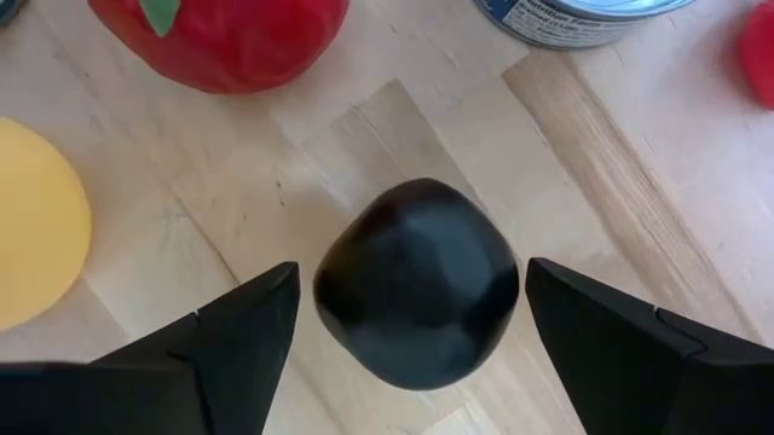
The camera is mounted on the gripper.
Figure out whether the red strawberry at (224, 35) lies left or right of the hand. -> Left.
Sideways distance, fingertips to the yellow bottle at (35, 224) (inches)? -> Left 4.4 inches.
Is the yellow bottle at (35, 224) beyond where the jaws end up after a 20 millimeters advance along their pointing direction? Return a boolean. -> False
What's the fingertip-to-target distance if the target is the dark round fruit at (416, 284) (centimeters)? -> 1.8 centimeters.
